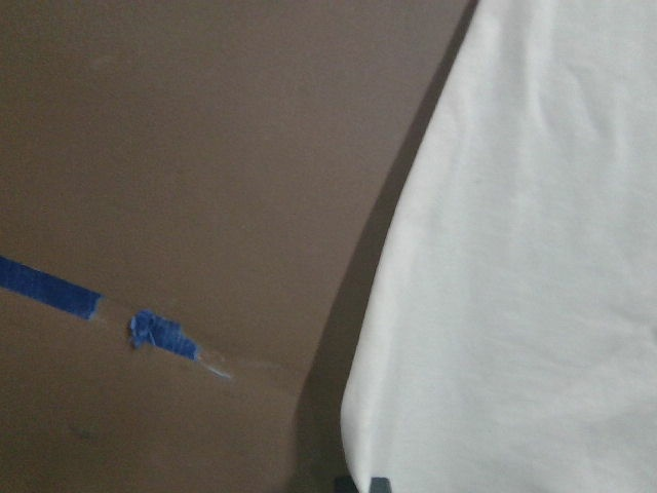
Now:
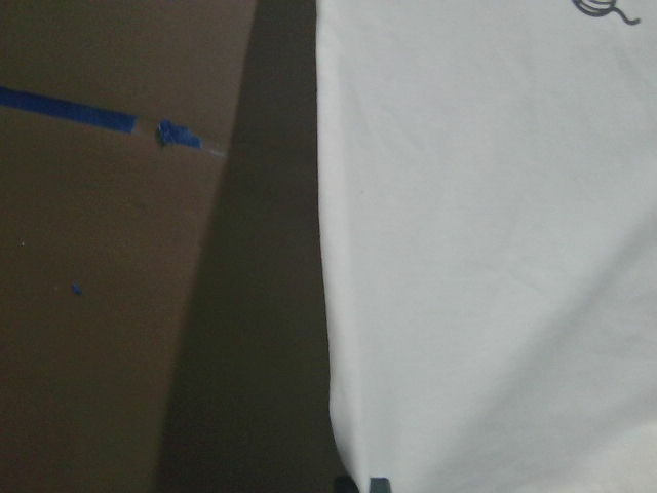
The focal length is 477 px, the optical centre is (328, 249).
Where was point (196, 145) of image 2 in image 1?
[189, 355]
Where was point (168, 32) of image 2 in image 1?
[178, 174]
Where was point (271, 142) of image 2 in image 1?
[310, 366]
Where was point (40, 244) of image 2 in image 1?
out of view
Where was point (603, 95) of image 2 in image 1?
out of view
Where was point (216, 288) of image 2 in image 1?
out of view
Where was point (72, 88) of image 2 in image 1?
[10, 240]
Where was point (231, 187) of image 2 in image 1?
[233, 429]
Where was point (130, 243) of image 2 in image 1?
out of view
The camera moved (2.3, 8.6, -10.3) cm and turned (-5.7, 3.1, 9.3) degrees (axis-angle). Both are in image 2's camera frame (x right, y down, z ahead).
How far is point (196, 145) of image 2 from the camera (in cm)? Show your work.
In image 1: (189, 355)
Lens distortion: small
With the camera's turn undone = (189, 355) rotated by (5.7, -3.1, -9.3) degrees = (179, 331)
Disparity in y = 331 - 145 = 186 px
Pixels from centre = 331 - 249 = 82 px
Depth = (focal length · move down - pixels from centre · move ahead) / disparity = (477 · 8.6 - 82 · (-10.3)) / 186 = (4102.2 - (-844.6)) / 186 = 4946.8 / 186 = 26.6 cm
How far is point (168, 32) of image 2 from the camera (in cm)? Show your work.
In image 1: (178, 174)
Lens distortion: small
With the camera's turn undone = (178, 174) rotated by (5.7, -3.1, -9.3) degrees = (132, 151)
Disparity in y = 151 - 32 = 119 px
Pixels from centre = 151 - 249 = -98 px
Depth = (focal length · move down - pixels from centre · move ahead) / disparity = (477 · 8.6 - (-98) · (-10.3)) / 119 = (4102.2 - 1009.4) / 119 = 3092.8 / 119 = 26.0 cm
